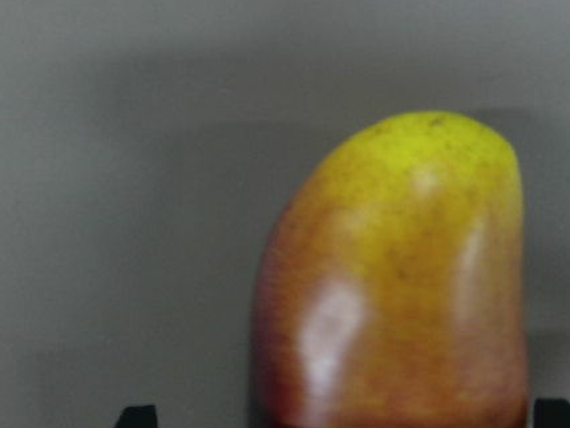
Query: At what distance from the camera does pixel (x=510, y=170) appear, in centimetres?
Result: 15.0 centimetres.
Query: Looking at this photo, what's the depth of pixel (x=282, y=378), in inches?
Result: 5.9 inches.
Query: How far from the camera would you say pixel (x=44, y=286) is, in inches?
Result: 7.0 inches.
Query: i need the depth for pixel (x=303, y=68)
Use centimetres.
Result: 16.8 centimetres.
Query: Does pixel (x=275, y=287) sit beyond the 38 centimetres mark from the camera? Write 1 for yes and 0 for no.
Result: 0
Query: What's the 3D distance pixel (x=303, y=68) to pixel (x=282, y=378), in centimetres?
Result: 8.2 centimetres.
